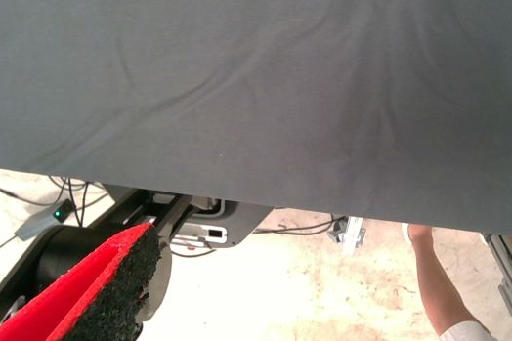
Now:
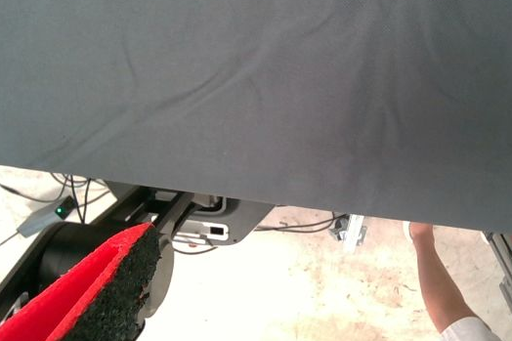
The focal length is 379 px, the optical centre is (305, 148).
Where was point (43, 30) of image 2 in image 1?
[38, 33]
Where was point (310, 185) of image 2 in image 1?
[306, 186]
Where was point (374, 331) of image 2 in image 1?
[374, 334]
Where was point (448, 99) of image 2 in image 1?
[444, 100]
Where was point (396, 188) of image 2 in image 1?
[392, 189]
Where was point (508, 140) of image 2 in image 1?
[504, 141]
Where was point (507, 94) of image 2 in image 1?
[502, 95]
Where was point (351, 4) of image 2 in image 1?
[345, 6]
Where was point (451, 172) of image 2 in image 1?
[447, 173]
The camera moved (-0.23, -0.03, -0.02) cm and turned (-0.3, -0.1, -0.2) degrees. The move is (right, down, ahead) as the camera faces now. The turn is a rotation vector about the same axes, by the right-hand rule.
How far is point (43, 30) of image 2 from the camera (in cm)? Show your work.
Same point in image 1: (38, 33)
Lens distortion: too large to triangulate
Depth by eye: about 21.5 cm
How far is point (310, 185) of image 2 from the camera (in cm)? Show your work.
Same point in image 1: (306, 186)
Lens distortion: small
Without the rotation = (306, 186) rotated by (0.3, 0.1, 0.2) degrees = (307, 184)
Disparity in x = 307 - 310 = -3 px, too small to triangulate
Depth by eye: about 26.5 cm
